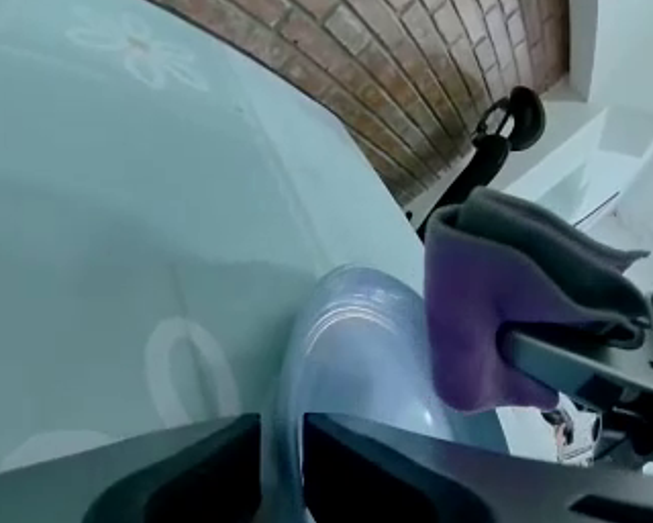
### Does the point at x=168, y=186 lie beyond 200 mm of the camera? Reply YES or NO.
NO

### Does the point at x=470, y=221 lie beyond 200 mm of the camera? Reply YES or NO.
NO

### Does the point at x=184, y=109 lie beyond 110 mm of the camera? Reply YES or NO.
YES

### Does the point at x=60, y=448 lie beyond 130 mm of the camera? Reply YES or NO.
NO

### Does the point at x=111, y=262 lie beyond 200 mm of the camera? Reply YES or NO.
NO

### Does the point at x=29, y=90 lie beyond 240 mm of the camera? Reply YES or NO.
NO

